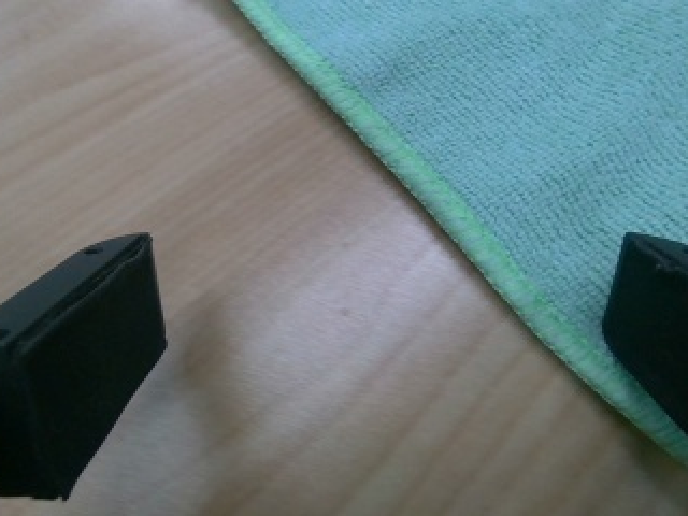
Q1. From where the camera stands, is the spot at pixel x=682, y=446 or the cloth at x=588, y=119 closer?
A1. spot at pixel x=682, y=446

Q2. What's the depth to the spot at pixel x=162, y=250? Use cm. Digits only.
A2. 11.4

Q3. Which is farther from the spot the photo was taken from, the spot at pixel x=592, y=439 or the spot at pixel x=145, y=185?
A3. spot at pixel x=145, y=185

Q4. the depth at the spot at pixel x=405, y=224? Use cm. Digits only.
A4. 11.0

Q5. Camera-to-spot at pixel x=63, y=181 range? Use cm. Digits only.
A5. 12.4

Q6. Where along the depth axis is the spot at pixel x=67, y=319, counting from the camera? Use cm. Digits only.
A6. 6.4

